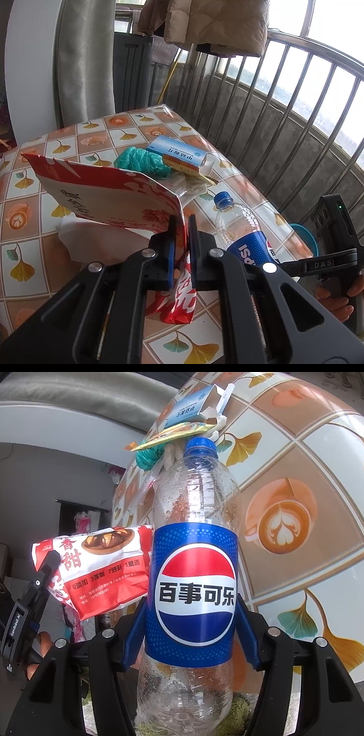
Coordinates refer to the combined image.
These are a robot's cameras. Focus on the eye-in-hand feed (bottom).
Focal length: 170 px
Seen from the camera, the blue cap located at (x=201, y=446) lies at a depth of 12.7 cm.
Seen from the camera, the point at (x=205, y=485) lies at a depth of 10.7 cm.
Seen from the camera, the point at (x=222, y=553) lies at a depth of 9.5 cm.
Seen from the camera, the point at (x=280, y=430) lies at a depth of 11.4 cm.
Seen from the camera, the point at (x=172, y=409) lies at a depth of 35.1 cm.
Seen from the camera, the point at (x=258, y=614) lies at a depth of 8.7 cm.
